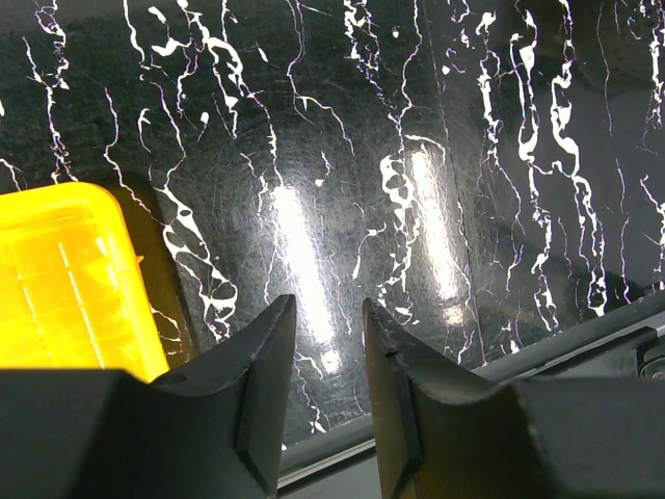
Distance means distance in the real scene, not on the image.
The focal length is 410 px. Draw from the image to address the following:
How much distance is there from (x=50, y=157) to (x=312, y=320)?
206 millimetres

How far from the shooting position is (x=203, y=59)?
0.267 m

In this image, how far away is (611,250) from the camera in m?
0.394

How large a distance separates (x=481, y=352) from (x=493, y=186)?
0.148m

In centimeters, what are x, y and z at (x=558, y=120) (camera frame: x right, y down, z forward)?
(19.9, -11.8, 35.5)

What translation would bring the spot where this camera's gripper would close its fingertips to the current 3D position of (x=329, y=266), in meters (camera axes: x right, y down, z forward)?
(-0.001, -0.009, 0.163)

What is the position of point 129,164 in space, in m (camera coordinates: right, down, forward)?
(-0.134, -0.058, 0.263)

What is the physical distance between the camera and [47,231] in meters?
0.253

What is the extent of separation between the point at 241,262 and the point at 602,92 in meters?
0.354

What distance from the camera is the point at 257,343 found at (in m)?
0.094

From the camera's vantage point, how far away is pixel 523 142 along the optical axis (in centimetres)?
34.8

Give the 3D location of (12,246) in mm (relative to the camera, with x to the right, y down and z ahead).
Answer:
(-200, -4, 249)

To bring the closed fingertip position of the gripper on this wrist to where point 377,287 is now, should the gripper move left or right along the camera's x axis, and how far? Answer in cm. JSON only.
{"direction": "right", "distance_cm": 3.7}

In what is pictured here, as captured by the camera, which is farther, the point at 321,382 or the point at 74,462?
the point at 321,382

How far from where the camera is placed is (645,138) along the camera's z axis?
38.7cm

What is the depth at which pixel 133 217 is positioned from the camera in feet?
0.879

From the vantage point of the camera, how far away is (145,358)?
22.3 cm

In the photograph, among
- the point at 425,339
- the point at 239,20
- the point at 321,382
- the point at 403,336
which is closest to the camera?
the point at 403,336

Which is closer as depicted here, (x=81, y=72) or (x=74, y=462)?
(x=74, y=462)

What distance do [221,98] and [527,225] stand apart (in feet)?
0.905

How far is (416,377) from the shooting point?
7.4 cm

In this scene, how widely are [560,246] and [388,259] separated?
0.175 meters

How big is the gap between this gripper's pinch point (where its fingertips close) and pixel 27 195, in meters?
0.164

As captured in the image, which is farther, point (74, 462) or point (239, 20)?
point (239, 20)

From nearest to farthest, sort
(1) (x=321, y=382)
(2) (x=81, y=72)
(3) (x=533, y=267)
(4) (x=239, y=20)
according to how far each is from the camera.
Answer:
(2) (x=81, y=72) < (4) (x=239, y=20) < (1) (x=321, y=382) < (3) (x=533, y=267)

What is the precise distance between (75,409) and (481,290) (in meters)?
0.358

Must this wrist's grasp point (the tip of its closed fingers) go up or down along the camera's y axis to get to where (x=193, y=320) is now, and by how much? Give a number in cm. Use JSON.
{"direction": "down", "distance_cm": 2.9}
